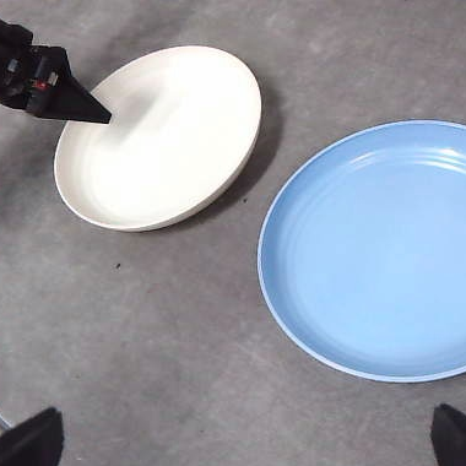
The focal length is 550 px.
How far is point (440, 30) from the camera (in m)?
0.47
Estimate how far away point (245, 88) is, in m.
0.48
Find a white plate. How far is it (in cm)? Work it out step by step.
Position in the image: (135, 173)
Edge pixels: (82, 216), (238, 60)
Apparent size = √((238 - 82)² + (216 - 60)²) = 221 px
Actual size ≈ 19.6 cm
Distance from the camera = focal length · actual size / apparent size = 550 · 19.6 / 221 = 48.8 cm
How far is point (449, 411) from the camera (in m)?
0.12
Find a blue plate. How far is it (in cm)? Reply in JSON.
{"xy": [411, 256], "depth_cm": 38.9}
